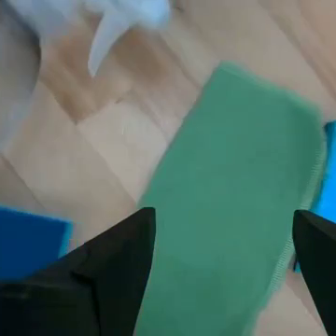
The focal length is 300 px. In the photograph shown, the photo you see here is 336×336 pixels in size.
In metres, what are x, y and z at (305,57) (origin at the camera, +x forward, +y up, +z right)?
(0.211, 0.080, 0.100)

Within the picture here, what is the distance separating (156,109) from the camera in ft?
0.650

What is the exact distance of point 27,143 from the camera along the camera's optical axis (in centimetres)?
19.0

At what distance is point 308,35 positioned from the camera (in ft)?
0.700

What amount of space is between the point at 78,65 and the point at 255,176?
134 millimetres

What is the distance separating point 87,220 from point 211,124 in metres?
0.098

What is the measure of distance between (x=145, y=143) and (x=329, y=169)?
119mm

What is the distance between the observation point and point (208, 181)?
0.194 meters

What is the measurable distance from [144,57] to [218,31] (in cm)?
5.6

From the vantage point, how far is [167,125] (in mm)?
197

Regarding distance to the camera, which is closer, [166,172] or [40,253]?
[40,253]

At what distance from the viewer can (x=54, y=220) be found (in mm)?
171

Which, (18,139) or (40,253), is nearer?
(40,253)

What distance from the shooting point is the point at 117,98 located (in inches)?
7.77

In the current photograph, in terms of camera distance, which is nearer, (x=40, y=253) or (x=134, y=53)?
(x=40, y=253)

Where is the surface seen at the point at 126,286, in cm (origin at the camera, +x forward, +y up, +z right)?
(7.8, -3.0, -1.0)

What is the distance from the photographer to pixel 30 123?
0.192 metres
